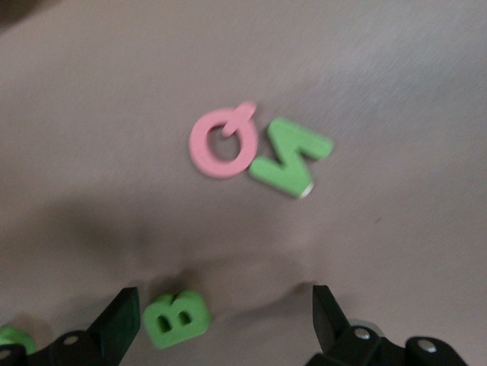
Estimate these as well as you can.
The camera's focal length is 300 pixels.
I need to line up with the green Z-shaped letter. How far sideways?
3.3 centimeters right
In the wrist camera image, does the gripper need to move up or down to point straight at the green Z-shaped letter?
up
